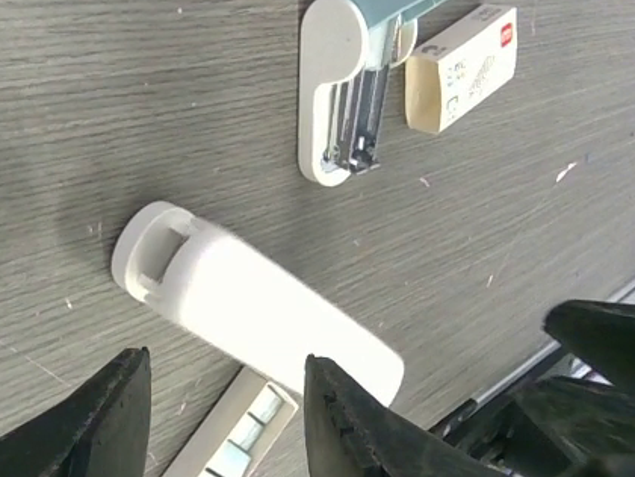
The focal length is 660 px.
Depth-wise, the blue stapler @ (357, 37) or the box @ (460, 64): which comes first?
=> the blue stapler
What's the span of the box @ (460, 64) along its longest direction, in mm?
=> 56 millimeters
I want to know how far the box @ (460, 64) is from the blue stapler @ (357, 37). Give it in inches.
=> 2.9 inches
